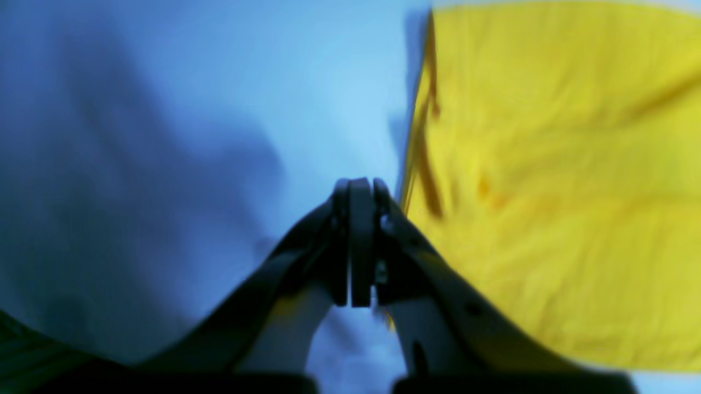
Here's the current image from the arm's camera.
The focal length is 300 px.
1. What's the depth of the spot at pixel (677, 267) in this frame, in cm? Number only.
15.1
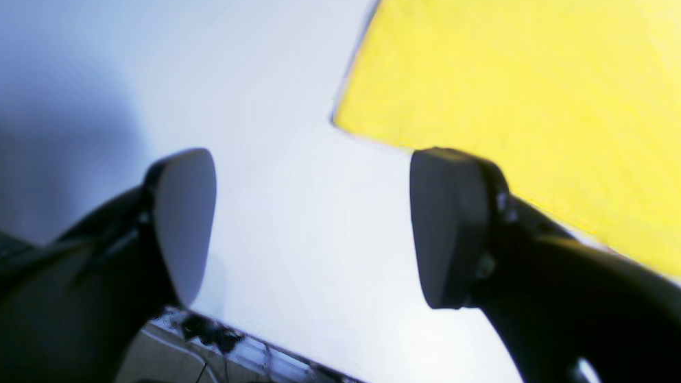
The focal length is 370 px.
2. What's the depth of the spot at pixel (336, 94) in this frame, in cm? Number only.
25.3
